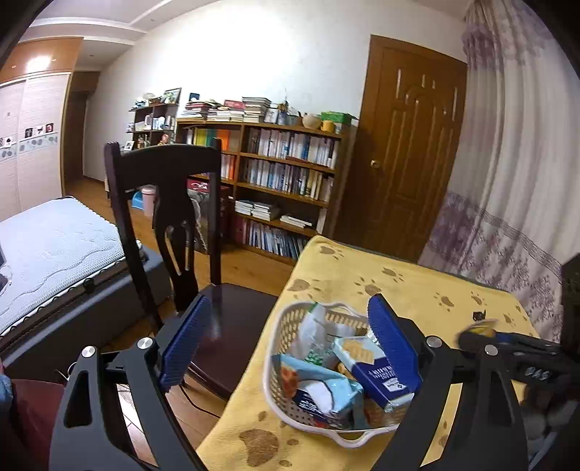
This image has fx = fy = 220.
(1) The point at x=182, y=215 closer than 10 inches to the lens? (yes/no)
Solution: no
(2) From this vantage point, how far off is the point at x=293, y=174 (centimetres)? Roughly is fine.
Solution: 169 centimetres from the camera.
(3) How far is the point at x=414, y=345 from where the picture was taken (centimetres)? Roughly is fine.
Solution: It's roughly 7 centimetres from the lens.
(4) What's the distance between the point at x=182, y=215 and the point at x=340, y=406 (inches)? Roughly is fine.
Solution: Straight line: 25 inches.
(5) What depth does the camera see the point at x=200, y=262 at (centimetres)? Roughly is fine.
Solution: I'd say 170 centimetres.
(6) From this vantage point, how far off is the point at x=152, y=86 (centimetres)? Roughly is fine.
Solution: I'd say 209 centimetres.
